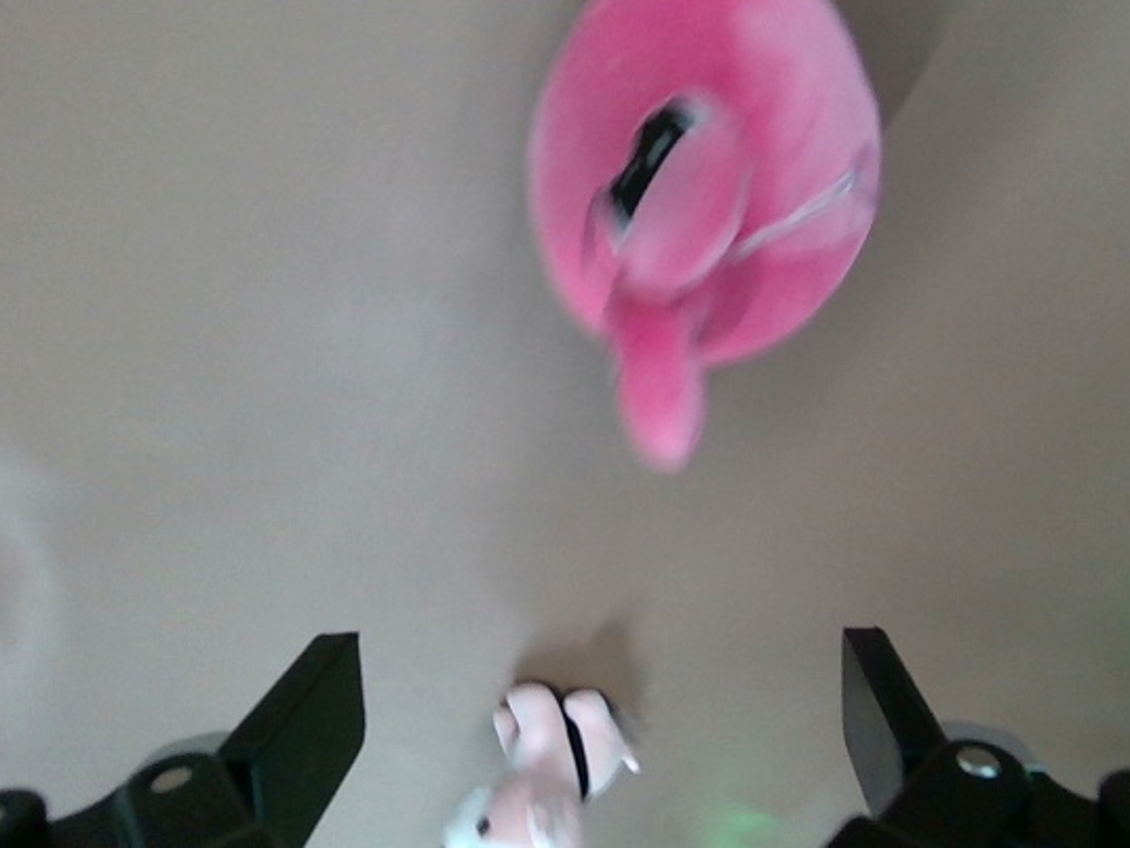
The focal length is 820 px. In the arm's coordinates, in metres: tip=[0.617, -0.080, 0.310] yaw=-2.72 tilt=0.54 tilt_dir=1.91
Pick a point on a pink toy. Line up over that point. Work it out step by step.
Pink toy: pixel (705, 136)
Where the gripper would land: (638, 283)
Gap right in the image ~ 0.021 m
Gap up in the image ~ 0.043 m
Image right, in the arm's axes = (cos(yaw), sin(yaw)) = (cos(-2.72), sin(-2.72)) = (-0.912, -0.409)
Image up, in the arm's axes = (-sin(yaw), cos(yaw)) = (0.409, -0.912)
Move = gap right * image right + gap up * image up = 0.021 * (-0.912, -0.409) + 0.043 * (0.409, -0.912) = (-0.002, -0.048) m
Goal = tip + move = (0.617, -0.080) + (-0.002, -0.048) = (0.615, -0.128) m
Length of the move = sqrt((-0.002)**2 + (-0.048)**2) = 0.048 m
Lined up before moving (within 0.02 m)? 0.048 >= 0.02, so no
